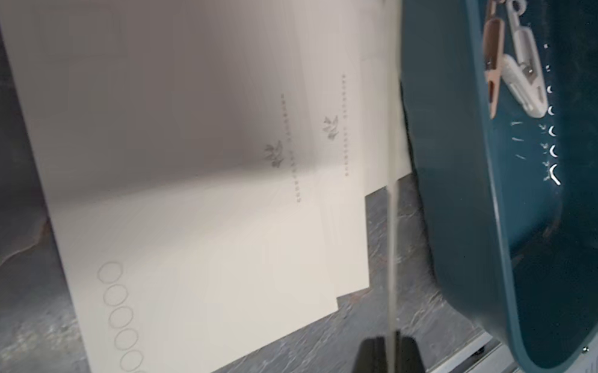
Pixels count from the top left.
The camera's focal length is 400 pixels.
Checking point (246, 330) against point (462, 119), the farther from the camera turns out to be point (246, 330).
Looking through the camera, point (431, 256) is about 23 centimetres away.
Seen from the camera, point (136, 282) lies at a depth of 16 centimetres.
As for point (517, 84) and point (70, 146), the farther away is point (517, 84).
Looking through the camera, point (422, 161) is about 20 centimetres away.
